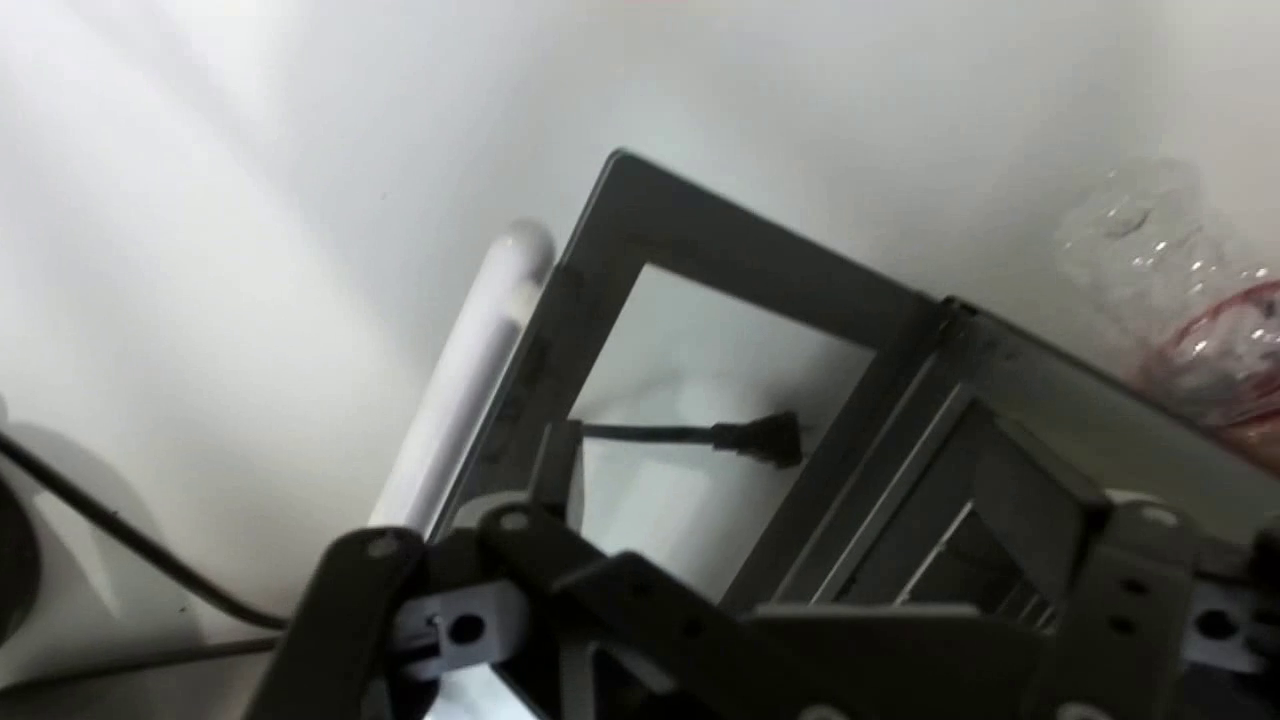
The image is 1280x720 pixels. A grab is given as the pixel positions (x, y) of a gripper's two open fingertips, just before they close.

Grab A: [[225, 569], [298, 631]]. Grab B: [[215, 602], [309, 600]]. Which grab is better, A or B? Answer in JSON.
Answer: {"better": "A", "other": "slips"}

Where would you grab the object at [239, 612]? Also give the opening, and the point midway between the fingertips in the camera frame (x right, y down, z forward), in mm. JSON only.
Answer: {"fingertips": [[241, 641], [259, 559]], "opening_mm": 55, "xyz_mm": [-203, 123, 380]}

